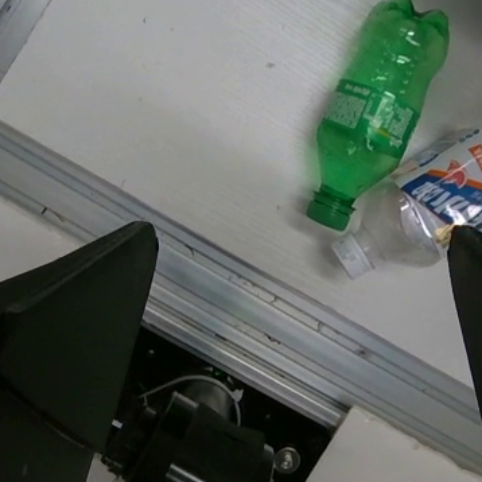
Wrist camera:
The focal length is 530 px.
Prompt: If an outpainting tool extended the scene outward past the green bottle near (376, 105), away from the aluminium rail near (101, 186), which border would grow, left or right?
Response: right

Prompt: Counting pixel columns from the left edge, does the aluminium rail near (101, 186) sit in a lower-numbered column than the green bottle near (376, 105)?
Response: yes

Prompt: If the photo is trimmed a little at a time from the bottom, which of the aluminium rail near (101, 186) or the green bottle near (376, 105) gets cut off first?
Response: the aluminium rail

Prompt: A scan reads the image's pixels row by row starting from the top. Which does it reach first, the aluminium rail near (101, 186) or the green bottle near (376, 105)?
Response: the green bottle

